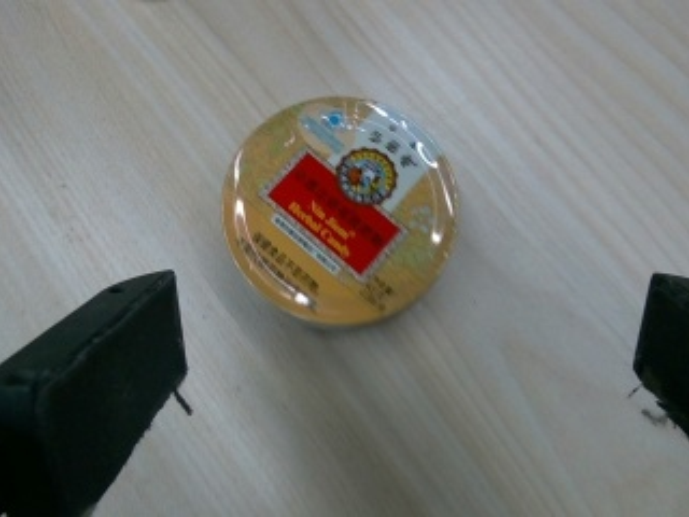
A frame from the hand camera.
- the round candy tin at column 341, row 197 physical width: 2.7 inches
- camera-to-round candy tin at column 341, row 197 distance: 5.4 inches
